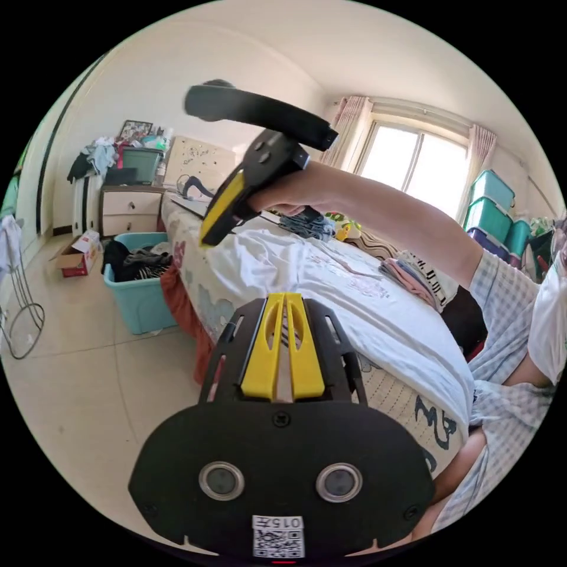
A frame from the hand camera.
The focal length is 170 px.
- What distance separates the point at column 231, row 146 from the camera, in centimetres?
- Roughly 155.3 centimetres.
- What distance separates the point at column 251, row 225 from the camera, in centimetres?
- Roughly 67.9 centimetres.
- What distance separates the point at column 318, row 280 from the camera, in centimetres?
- Roughly 35.6 centimetres.
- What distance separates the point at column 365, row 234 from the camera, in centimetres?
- Roughly 167.3 centimetres.
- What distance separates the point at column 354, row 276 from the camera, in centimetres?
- Roughly 47.7 centimetres.
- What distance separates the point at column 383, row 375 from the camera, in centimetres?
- Roughly 16.9 centimetres.
